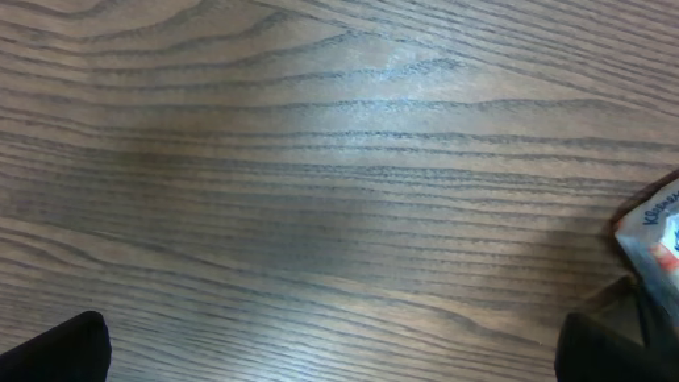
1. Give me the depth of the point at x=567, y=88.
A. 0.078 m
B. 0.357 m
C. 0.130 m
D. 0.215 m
D.
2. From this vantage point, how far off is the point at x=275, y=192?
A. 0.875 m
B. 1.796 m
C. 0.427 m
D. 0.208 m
D.
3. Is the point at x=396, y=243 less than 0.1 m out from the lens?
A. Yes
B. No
B.
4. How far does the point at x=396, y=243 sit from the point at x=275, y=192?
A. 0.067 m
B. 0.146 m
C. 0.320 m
A.
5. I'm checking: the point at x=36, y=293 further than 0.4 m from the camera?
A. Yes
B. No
B.
